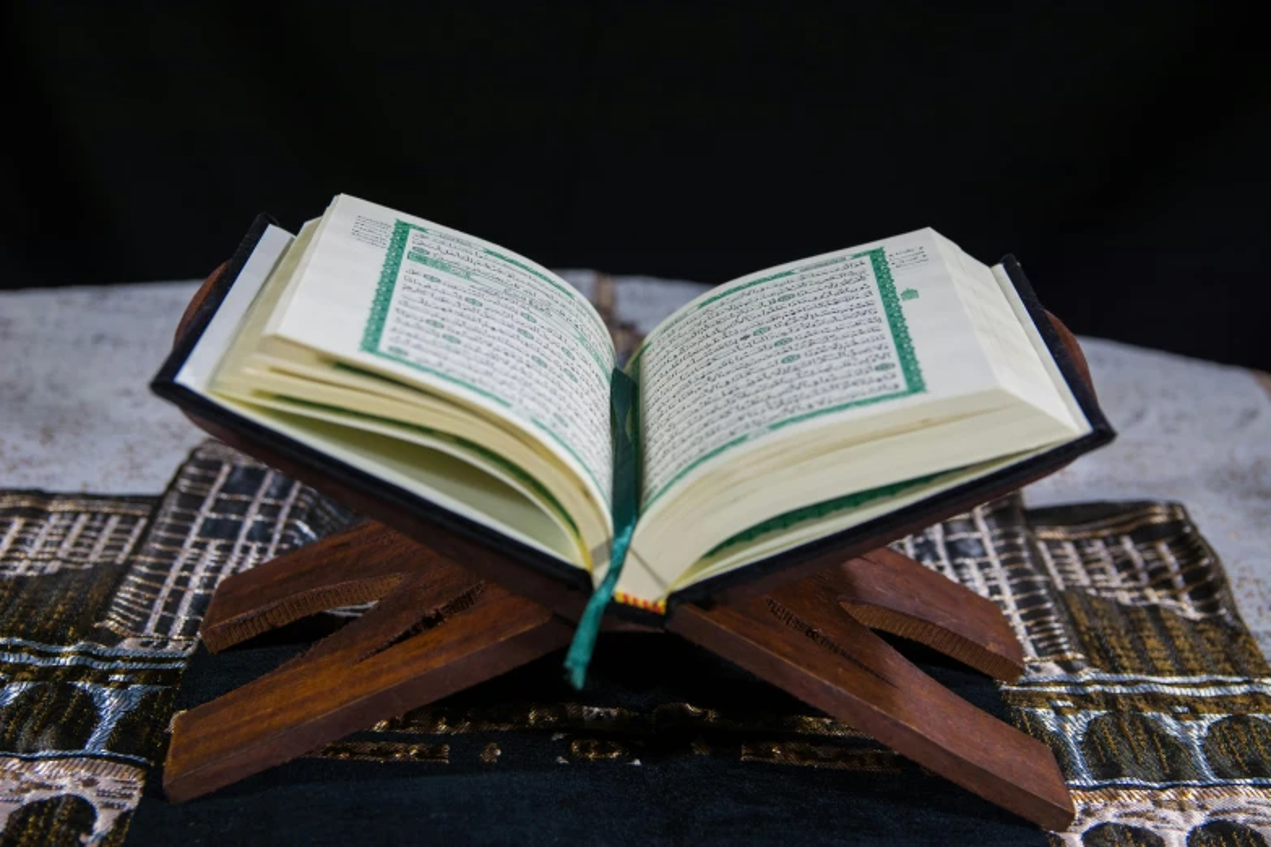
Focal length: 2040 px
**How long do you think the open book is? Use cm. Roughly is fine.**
It's about 26 cm long.

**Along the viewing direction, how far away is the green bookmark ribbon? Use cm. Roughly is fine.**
I'd estimate 56 cm.

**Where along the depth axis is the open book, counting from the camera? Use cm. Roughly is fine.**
Somewhere near 59 cm.

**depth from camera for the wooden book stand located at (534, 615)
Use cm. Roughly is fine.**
It's 57 cm away.

